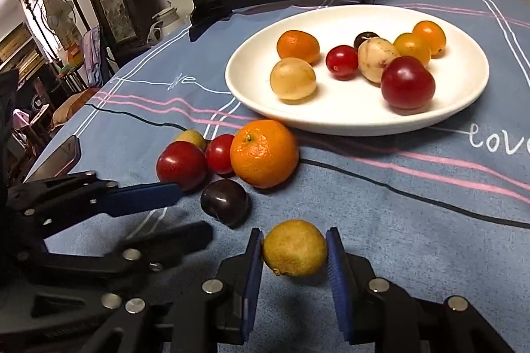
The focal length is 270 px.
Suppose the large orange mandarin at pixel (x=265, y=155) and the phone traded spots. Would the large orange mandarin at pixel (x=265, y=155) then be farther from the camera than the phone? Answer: yes
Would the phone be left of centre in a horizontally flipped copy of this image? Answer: no
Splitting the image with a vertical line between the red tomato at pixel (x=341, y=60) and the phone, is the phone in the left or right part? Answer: left
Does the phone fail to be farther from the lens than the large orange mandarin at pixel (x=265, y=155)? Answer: no
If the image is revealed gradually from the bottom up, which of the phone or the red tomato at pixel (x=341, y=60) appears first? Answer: the phone
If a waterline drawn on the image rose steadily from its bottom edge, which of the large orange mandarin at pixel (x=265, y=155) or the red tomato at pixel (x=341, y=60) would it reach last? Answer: the red tomato
